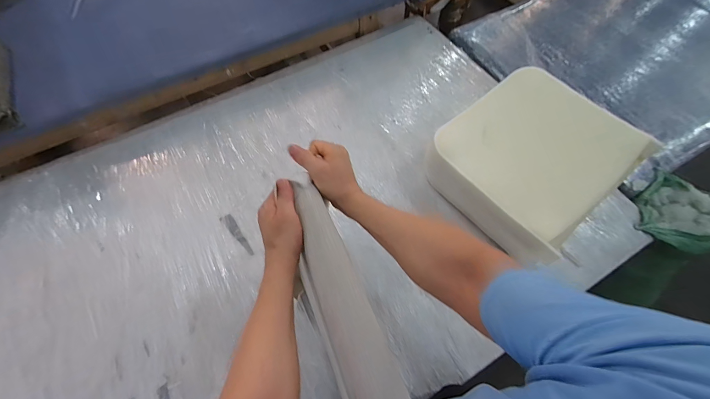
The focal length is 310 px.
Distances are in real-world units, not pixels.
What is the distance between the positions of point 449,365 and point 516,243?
0.345 m

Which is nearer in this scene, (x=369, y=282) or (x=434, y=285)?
(x=434, y=285)

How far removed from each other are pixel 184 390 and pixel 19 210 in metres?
0.773

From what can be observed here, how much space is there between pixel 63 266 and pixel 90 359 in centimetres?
29.3

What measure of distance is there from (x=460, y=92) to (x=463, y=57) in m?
0.220

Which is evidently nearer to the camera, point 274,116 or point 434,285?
point 434,285

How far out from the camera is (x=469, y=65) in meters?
1.229

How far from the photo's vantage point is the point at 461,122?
2.789ft

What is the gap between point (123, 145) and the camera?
1.086 metres

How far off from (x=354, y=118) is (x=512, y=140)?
0.516 meters

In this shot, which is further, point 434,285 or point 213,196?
point 213,196

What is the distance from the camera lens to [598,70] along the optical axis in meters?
1.192

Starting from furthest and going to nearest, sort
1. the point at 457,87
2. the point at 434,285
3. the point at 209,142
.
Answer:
the point at 457,87
the point at 209,142
the point at 434,285

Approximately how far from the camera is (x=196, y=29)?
109.8 cm

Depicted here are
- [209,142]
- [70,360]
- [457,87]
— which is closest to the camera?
[70,360]

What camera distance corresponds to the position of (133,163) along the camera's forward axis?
1.036m

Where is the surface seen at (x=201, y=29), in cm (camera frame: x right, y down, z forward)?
(-54.6, -60.6, 110.1)

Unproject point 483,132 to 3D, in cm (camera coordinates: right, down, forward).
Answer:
(35.5, -18.6, 85.8)

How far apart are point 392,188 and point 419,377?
0.520 meters

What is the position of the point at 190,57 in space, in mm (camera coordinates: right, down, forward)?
(-576, -499, 1084)

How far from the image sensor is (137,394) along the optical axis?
73.1cm

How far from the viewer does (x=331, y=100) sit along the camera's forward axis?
116.0 cm

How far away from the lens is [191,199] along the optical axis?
966mm
